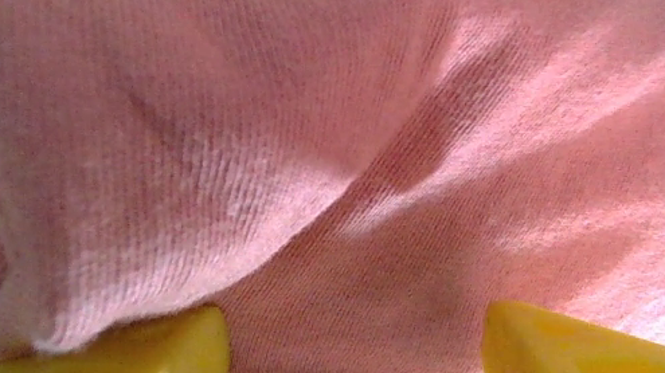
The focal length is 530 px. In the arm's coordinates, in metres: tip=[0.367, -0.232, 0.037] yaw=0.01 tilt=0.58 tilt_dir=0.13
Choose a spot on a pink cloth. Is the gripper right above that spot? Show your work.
Pink cloth: at (227, 93)
Where the gripper would land: (322, 303)
Offset right in the image ≈ -0.017 m
Offset up in the image ≈ 0.046 m
Image right, in the arm's axes = (cos(yaw), sin(yaw)) = (cos(0.01), sin(0.01)) = (1.000, 0.010)
Image up, in the arm's axes = (-sin(yaw), cos(yaw)) = (-0.010, 1.000)
Move = offset right * image right + offset up * image up = -0.017 * (1.000, 0.010) + 0.046 * (-0.010, 1.000) = (-0.017, 0.046) m
Target = tip + move = (0.367, -0.232) + (-0.017, 0.046) = (0.350, -0.186) m
Length of the move = sqrt((-0.017)^2 + 0.046^2) = 0.049 m
Lined up (within 0.02 m)? 0.049 >= 0.02, so no
